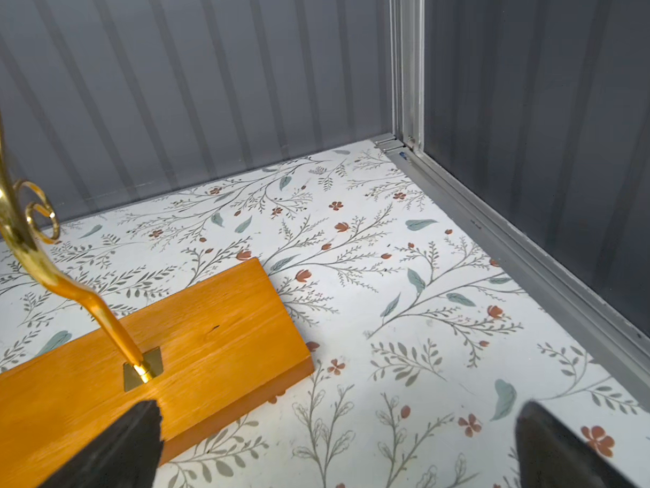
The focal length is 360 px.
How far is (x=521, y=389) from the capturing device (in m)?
0.234

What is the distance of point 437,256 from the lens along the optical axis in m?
0.333

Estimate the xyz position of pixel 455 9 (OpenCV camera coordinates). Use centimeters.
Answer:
(15.2, -25.5, 39.4)

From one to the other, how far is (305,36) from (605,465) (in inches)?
20.10

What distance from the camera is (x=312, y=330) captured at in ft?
0.964

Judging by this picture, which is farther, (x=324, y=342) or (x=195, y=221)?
(x=195, y=221)

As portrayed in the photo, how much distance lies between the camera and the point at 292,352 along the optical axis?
0.256 m

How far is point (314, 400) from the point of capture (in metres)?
0.252

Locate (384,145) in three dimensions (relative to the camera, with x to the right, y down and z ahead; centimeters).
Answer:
(9.1, -14.1, 53.7)

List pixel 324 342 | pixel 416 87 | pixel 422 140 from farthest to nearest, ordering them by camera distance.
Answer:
pixel 422 140
pixel 416 87
pixel 324 342

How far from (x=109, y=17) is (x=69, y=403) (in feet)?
1.258

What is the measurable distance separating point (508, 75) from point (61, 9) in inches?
19.15

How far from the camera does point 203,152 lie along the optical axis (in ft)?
1.720

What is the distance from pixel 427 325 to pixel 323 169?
27.0 centimetres

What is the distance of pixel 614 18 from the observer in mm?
235

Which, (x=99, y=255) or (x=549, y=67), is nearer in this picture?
(x=549, y=67)

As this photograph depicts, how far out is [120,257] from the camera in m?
0.407

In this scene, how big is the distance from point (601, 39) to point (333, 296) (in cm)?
27.8

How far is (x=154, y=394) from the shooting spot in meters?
0.251

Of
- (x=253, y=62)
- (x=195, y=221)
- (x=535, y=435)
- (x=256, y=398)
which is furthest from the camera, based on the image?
(x=253, y=62)

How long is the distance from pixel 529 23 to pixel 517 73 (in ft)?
0.139

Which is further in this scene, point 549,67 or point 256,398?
point 549,67

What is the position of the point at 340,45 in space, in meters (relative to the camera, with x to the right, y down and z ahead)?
(0.022, -0.264, 0.491)
